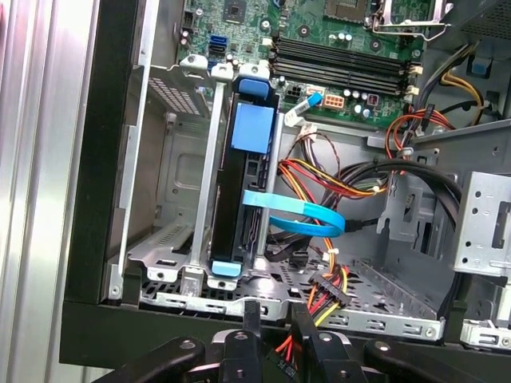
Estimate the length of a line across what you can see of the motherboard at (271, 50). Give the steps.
Physical size ≈ 23.0 cm
Opposite edges: (181, 38), (412, 69)
Size in pixels = √((412 − 181)² + (69 − 38)²) = 233 px
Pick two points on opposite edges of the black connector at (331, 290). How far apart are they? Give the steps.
Physical size ≈ 2.4 cm
Opposite edges: (312, 276), (349, 303)
Size in pixels = √((349 − 312)² + (303 − 276)²) = 46 px
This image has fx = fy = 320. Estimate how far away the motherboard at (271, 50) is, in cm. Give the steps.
Distance from the camera = focal length × physical size / size in pixels = 320 × 23.0 / 233 = 31.6 cm
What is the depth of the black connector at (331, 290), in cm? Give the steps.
Distance from the camera = focal length × physical size / size in pixels = 320 × 2.4 / 46 = 16.7 cm
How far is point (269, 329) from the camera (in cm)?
17.1
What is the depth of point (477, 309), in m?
0.206
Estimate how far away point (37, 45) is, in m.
0.322
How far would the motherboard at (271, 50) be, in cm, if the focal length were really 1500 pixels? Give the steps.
Distance from the camera = focal length × physical size / size in pixels = 1500 × 23.0 / 233 = 148.1 cm
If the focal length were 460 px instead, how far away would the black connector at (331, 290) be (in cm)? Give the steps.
Distance from the camera = focal length × physical size / size in pixels = 460 × 2.4 / 46 = 24.0 cm
